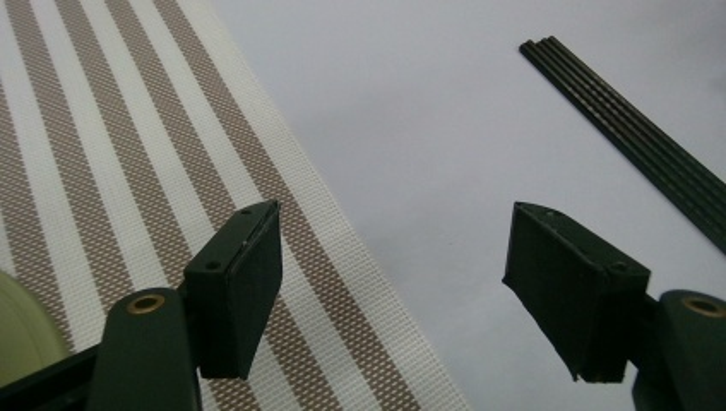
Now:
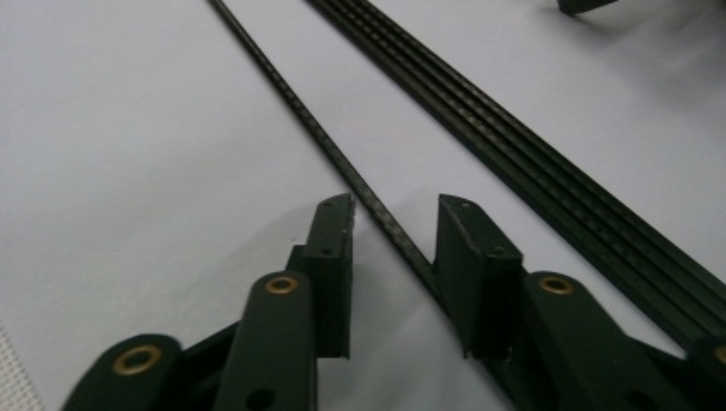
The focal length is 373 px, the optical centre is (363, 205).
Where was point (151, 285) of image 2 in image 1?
[477, 272]
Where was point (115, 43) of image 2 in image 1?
[415, 88]
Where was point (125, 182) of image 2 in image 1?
[445, 195]
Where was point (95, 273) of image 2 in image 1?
[437, 258]
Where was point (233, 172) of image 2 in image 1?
[519, 199]
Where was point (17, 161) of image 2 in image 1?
[369, 169]
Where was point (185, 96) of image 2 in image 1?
[474, 136]
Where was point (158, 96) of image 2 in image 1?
[454, 133]
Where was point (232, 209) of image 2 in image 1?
hidden
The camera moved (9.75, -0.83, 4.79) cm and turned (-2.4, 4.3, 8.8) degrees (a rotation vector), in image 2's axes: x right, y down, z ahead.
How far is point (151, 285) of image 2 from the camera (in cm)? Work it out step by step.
Match in image 1: (477, 272)
Lens distortion: small
With the camera's turn undone = (477, 272) rotated by (2.4, -4.3, -8.8) degrees = (454, 239)
Shift in x = 454 − 151 = 303 px
Pixels from centre = 454 − 363 = 91 px
Depth = (focal length × move right − pixels from centre × move ahead) / shift = (373 × 9.75 − 91 × 4.79) / 303 = (3636.75 − 435.89) / 303 = 3200.86 / 303 = 10.6 cm
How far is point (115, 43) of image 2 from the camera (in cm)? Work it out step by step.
Match in image 1: (415, 88)
Lens distortion: small
With the camera's turn undone = (415, 88) rotated by (2.4, -4.3, -8.8) degrees = (368, 67)
Shift in x = 368 − 115 = 253 px
Pixels from centre = 368 − 363 = 5 px
Depth = (focal length × move right − pixels from centre × move ahead) / shift = (373 × 9.75 − 5 × 4.79) / 253 = (3636.75 − 23.95) / 253 = 3612.8 / 253 = 14.3 cm
